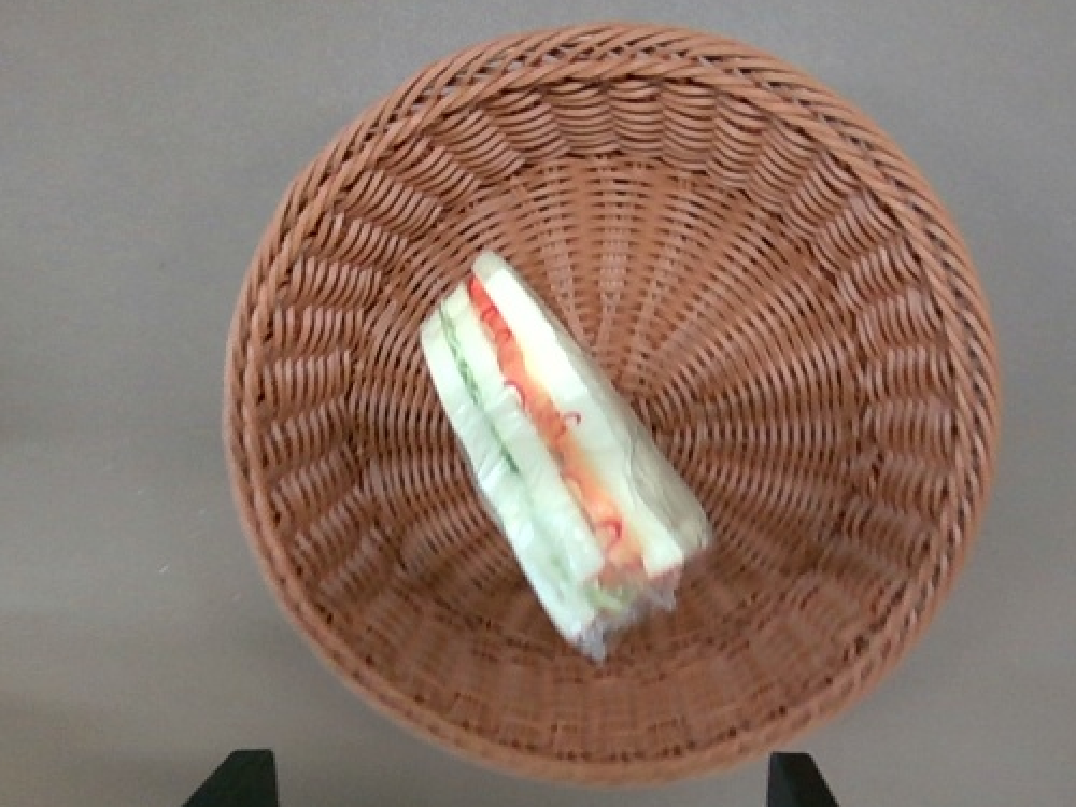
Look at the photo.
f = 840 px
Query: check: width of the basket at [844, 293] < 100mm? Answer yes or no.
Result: no
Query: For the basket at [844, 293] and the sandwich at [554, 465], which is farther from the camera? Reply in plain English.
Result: The basket, by depth.
